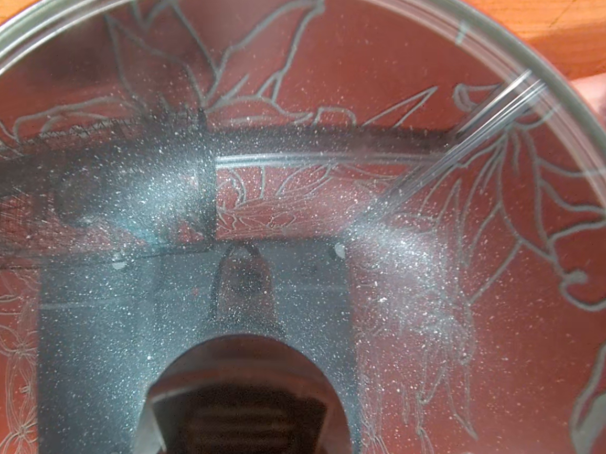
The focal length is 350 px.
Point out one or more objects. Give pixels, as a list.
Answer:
- glass pot lid [512, 274]

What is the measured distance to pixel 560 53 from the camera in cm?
24.8

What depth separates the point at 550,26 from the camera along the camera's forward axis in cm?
24.8

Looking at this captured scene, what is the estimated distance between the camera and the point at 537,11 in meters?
0.248

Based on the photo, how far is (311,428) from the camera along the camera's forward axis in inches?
2.95

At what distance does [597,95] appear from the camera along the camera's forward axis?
20.6 cm
